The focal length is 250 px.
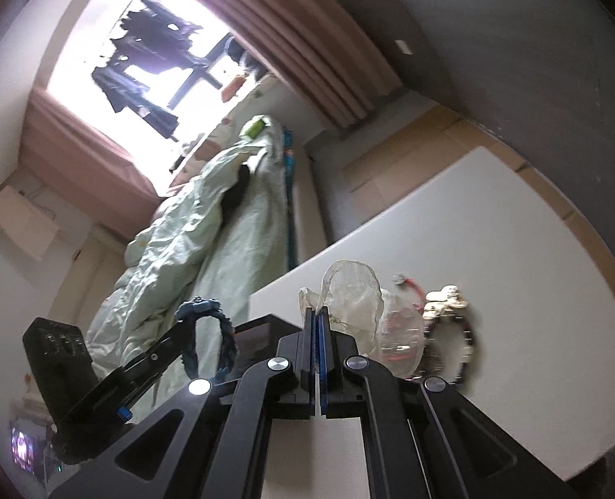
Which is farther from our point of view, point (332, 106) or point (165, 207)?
point (165, 207)

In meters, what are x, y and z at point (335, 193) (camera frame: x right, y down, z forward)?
(0.146, -0.290, 1.272)

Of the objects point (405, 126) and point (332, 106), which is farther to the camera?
point (332, 106)

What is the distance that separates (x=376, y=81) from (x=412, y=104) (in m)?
0.276

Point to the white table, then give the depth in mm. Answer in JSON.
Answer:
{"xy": [517, 275], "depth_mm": 165}

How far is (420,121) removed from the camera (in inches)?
43.01

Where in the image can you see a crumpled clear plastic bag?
[353, 299]

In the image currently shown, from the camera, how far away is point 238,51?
1.338 metres

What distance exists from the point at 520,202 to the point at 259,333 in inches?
13.90

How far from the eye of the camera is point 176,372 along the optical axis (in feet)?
1.653

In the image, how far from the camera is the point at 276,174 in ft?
3.031

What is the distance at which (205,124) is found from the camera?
206.4 centimetres

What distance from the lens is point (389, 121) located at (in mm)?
1286

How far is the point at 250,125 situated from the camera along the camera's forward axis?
1.180 meters

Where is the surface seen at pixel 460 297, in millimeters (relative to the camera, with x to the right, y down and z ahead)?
(142, 44, 200)

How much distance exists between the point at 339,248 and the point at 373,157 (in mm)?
1025

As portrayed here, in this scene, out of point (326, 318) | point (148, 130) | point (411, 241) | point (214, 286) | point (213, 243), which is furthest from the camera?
point (148, 130)

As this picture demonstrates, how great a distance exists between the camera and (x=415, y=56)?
846 millimetres

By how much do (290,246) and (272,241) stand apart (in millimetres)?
103
